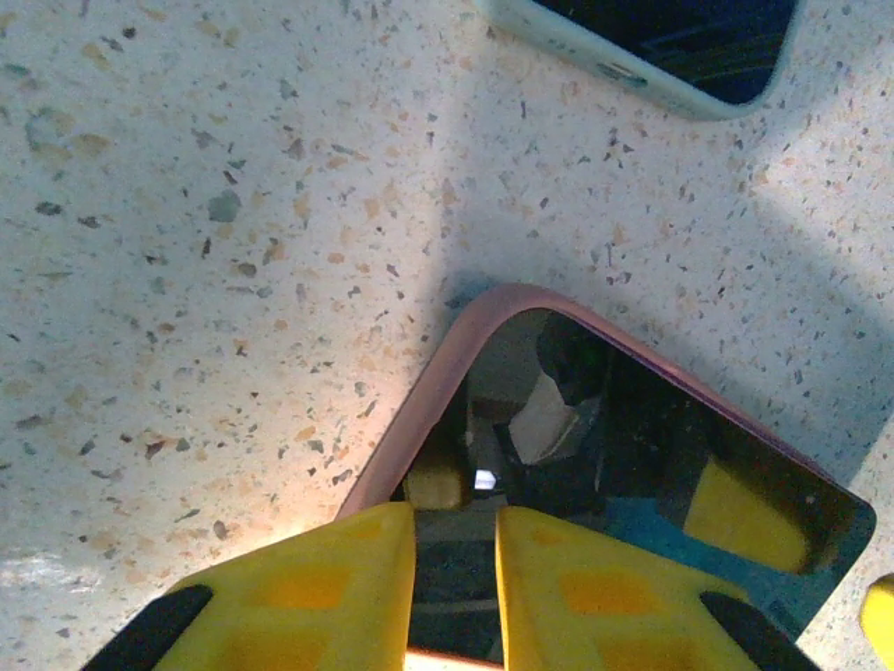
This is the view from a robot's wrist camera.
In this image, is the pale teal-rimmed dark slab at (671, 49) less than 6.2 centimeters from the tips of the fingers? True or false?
False
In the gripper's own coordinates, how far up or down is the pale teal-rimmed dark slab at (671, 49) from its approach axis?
Up: 7.4 centimeters
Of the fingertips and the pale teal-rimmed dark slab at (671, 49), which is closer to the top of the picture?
The pale teal-rimmed dark slab at (671, 49)
